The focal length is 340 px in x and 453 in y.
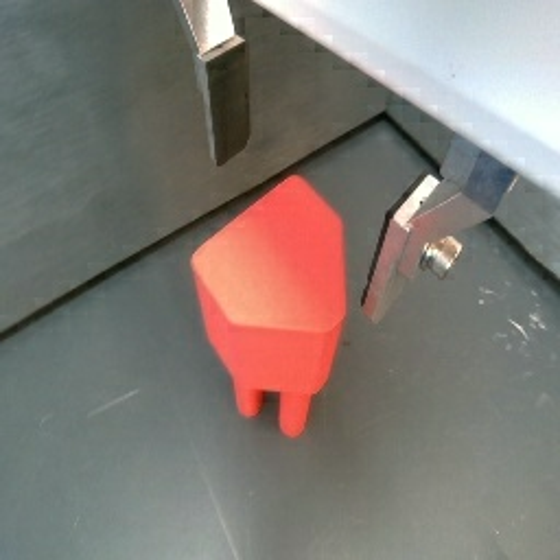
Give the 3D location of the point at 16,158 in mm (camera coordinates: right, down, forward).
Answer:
(-155, -56, 204)

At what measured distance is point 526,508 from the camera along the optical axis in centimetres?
18.0

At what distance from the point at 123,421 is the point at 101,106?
15.0 cm

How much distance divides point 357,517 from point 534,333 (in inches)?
6.11

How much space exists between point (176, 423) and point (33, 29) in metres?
0.193

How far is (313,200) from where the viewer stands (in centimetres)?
13.5

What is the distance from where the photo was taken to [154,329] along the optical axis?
223 mm

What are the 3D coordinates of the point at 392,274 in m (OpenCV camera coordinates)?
(0.041, -0.002, 0.118)

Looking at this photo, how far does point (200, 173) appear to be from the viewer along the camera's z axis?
253 millimetres

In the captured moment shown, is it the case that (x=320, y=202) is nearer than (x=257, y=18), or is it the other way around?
(x=320, y=202)

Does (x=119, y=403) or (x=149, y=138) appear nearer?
(x=119, y=403)

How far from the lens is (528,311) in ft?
0.770

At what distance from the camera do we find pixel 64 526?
173 mm

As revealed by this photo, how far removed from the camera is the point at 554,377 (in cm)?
21.4

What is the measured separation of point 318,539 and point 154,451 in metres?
0.095

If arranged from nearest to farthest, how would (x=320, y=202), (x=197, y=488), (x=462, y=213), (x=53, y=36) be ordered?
1. (x=462, y=213)
2. (x=320, y=202)
3. (x=197, y=488)
4. (x=53, y=36)

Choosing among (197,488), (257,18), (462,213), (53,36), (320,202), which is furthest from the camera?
(257,18)

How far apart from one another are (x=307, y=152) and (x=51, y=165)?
187 mm

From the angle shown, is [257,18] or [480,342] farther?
[257,18]

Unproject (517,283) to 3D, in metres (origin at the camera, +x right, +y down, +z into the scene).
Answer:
(0.176, 0.000, 0.245)

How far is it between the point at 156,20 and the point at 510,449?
29.7 cm

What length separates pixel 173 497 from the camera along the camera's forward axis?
18.0cm

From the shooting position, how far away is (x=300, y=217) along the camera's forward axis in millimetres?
131
